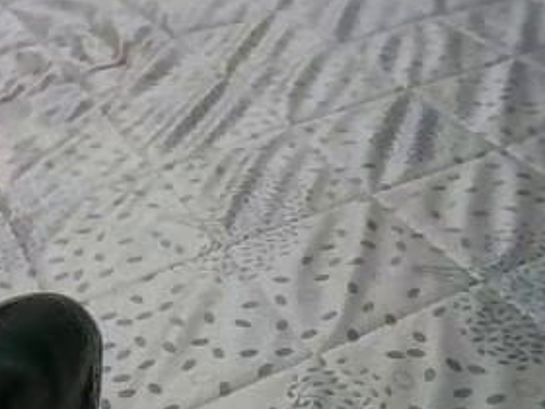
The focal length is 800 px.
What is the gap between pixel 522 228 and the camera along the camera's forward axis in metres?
0.438

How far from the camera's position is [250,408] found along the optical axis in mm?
351

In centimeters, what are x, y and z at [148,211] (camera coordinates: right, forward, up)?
(-7.6, 49.1, -0.5)

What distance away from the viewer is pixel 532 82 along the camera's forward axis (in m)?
0.575

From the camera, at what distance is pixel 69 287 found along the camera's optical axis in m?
0.438

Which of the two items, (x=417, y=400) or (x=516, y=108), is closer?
(x=417, y=400)

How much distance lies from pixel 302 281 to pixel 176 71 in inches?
11.33

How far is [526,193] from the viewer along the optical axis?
1.526 feet

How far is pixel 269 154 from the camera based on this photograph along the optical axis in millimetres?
529

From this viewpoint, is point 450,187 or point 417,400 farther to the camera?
point 450,187

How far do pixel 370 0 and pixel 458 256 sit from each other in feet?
1.210

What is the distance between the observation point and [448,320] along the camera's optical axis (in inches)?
15.09

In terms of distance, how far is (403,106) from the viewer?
0.565 meters

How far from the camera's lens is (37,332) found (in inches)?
3.48

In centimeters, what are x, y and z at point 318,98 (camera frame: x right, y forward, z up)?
(3.4, 58.5, 7.6)

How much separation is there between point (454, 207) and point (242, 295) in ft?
0.453

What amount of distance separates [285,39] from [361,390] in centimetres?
39.1

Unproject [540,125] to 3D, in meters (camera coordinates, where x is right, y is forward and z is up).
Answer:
(0.178, 0.526, 0.052)

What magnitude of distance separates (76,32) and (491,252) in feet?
1.546

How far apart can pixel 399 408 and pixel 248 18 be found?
0.464 metres

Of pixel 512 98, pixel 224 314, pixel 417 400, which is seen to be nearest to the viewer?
pixel 417 400

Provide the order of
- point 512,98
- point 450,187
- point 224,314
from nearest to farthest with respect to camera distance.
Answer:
point 224,314
point 450,187
point 512,98
